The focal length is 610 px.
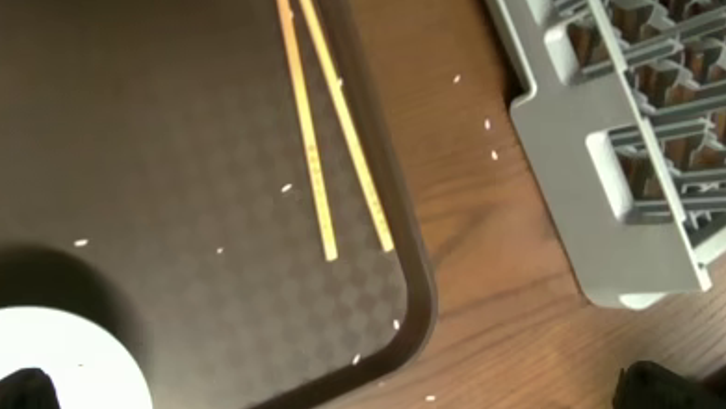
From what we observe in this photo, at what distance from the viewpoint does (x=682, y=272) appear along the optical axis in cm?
37.1

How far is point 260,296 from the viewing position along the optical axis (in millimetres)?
362

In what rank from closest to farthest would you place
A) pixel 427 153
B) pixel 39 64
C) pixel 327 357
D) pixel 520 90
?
pixel 39 64, pixel 327 357, pixel 427 153, pixel 520 90

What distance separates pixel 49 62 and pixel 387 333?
0.259 metres

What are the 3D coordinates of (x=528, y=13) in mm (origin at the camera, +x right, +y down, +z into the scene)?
(105, -121, 384)

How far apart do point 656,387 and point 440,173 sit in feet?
1.093

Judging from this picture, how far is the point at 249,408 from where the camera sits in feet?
1.174

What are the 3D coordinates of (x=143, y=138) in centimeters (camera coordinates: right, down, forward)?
(-12.6, -3.8, 34.1)

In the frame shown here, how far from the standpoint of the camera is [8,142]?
0.315m

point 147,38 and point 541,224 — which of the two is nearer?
point 147,38

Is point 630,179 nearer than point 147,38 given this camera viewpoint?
No

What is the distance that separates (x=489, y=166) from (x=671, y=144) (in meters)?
0.170

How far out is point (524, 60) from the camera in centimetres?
40.3

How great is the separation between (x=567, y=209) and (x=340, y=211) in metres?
0.165

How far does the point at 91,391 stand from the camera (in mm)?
318

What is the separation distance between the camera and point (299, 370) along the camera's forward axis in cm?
37.0

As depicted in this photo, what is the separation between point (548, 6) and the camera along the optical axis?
14.88 inches

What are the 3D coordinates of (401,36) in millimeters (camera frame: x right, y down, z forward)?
(26, -115, 411)

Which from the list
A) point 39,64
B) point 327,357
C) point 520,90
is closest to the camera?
point 39,64

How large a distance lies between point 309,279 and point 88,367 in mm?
133

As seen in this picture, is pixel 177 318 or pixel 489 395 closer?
pixel 177 318

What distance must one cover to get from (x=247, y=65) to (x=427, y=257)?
0.166 meters

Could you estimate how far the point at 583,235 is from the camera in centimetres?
42.8
